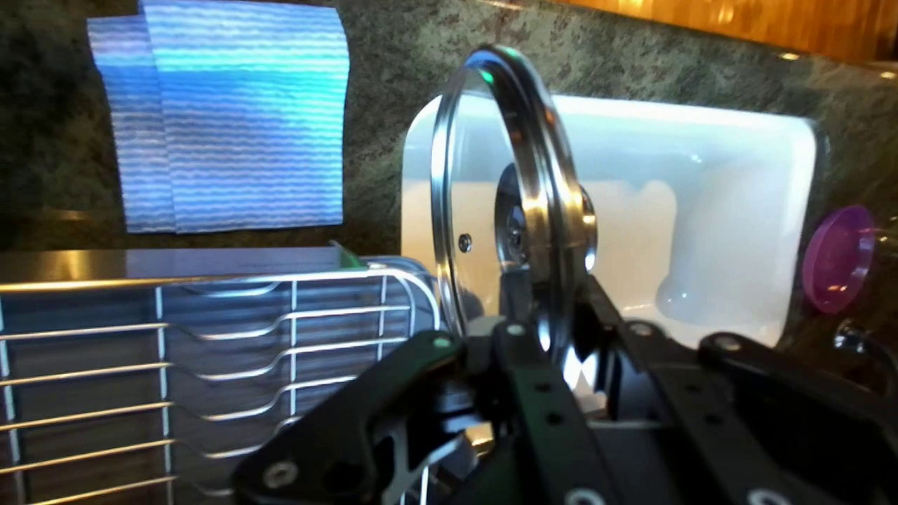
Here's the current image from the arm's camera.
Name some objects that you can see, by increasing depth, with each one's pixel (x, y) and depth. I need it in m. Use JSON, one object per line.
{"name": "metal dish rack", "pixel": [142, 392], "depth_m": 0.372}
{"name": "blue striped cloth", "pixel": [227, 115], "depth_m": 0.382}

